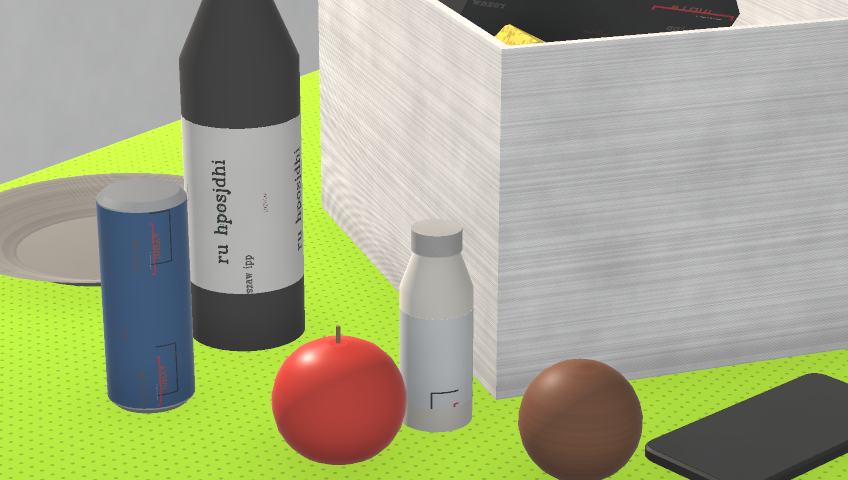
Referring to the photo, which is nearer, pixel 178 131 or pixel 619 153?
pixel 619 153

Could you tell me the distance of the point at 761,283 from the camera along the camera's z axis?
47.64 inches

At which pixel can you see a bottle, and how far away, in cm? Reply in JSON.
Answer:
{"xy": [436, 329], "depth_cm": 110.9}

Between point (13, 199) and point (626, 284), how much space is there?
1.743ft

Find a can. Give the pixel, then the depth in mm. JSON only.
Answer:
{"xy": [146, 294], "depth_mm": 1124}

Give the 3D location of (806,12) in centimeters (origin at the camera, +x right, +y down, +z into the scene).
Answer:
(25.2, -15.0, 126.8)

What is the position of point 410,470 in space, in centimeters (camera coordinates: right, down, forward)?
(-0.8, 13.0, 108.5)

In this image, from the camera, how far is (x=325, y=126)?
1.474 meters

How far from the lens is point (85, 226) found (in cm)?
145.5

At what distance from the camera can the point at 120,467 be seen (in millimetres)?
1088

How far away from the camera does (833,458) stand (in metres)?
1.095

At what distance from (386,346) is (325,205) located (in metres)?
0.272

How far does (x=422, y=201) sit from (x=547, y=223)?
144 mm

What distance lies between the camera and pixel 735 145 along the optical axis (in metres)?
1.171

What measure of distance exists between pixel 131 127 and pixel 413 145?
1.846 ft

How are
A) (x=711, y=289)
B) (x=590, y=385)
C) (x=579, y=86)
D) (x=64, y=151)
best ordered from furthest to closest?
(x=64, y=151), (x=711, y=289), (x=579, y=86), (x=590, y=385)

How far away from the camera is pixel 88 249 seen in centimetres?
140.8

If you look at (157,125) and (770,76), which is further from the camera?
(157,125)

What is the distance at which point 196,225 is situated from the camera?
48.29 inches
